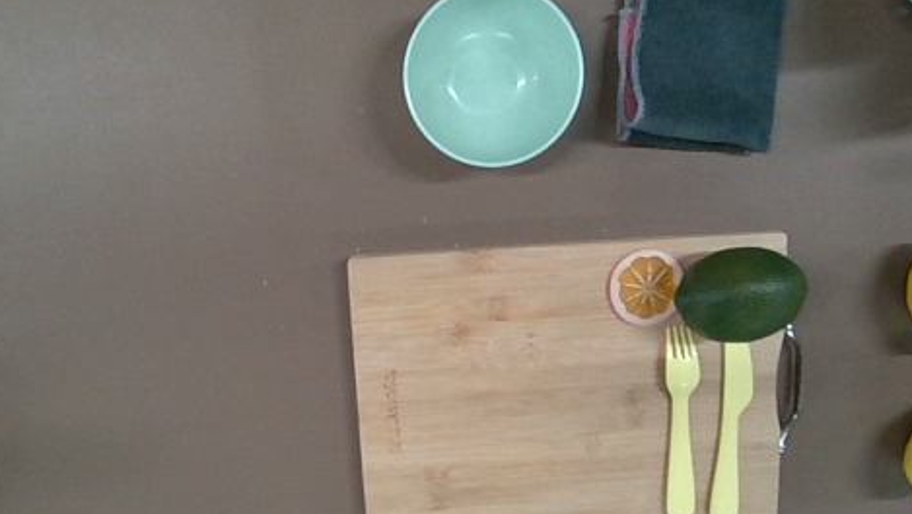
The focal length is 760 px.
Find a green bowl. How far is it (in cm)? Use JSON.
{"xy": [494, 55], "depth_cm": 53.1}
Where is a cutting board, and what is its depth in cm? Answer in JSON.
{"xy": [516, 405], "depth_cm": 58.0}
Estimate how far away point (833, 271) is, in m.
0.58
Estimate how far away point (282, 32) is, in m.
0.55
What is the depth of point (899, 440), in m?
0.60
